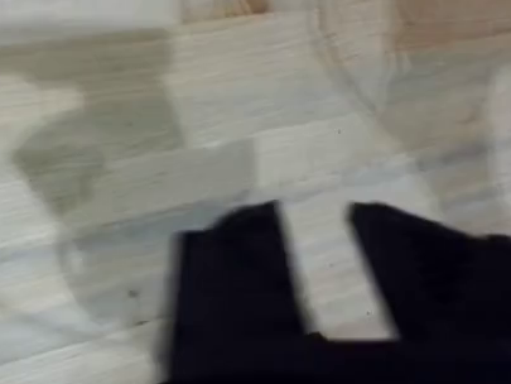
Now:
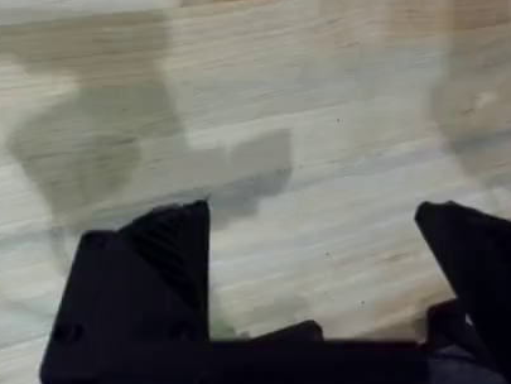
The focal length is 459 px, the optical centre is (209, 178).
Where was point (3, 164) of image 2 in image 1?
[9, 180]
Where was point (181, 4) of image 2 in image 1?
[182, 21]
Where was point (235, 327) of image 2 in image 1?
hidden
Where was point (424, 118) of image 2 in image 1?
[425, 128]
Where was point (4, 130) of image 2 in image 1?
[10, 147]
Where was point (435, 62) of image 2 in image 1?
[435, 73]
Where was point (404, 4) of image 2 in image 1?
[402, 17]
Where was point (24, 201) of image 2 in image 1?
[30, 216]
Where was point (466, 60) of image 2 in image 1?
[465, 70]
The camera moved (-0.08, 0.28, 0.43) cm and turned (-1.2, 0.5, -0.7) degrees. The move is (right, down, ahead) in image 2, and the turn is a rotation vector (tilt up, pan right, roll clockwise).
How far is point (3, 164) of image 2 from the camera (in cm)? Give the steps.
In image 1: (9, 180)
Lens distortion: small
Without the rotation = (9, 180) rotated by (1.2, -0.5, 0.7) degrees = (4, 168)
Disparity in y = 168 - 164 = 4 px, too small to triangulate
Depth ~ 32.1 cm
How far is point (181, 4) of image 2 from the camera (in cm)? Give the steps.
In image 1: (182, 21)
Lens distortion: small
Without the rotation = (182, 21) rotated by (1.2, -0.5, 0.7) degrees = (180, 10)
Disparity in y = 10 - 4 = 6 px, too small to triangulate
Depth ~ 33.4 cm
